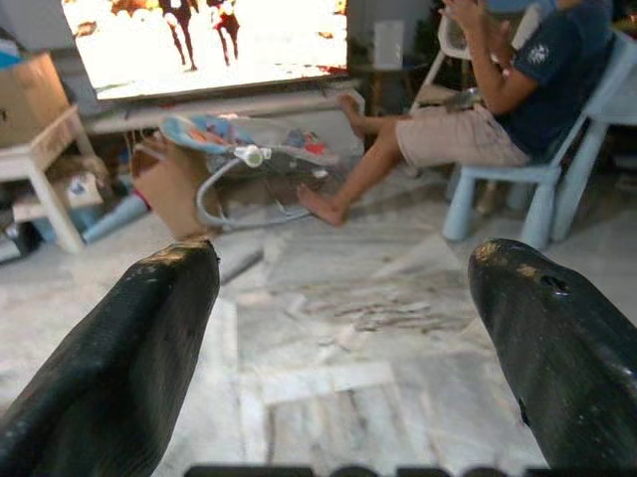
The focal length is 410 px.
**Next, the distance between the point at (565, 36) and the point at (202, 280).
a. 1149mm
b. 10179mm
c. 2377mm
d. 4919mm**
a

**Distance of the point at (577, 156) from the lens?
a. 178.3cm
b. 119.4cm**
b

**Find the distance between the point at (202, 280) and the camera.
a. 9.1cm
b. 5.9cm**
a

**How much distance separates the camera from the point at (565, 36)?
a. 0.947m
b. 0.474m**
a

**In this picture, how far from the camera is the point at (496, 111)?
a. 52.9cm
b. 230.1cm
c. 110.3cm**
c

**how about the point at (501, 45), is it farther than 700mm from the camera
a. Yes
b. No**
a

